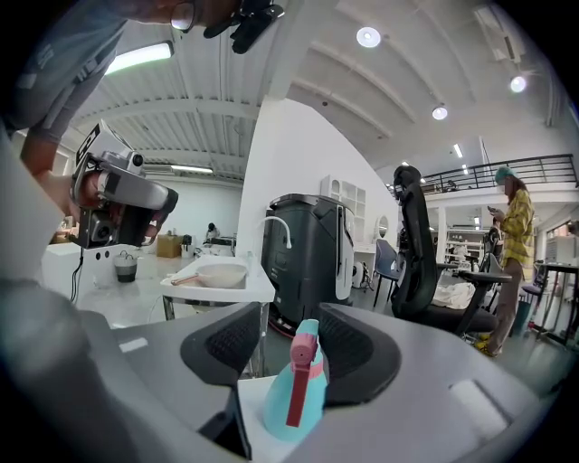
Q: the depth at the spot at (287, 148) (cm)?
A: I'd estimate 211.4 centimetres.
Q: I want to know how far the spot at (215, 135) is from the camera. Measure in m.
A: About 2.208 metres.
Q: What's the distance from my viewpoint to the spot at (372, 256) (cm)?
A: Roughly 225.8 centimetres.
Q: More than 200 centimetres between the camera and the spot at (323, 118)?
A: Yep
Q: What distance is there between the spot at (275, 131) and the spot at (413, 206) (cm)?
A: Around 142.2 centimetres, point to point.
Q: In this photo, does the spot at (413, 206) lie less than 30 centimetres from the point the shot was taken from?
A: Nope
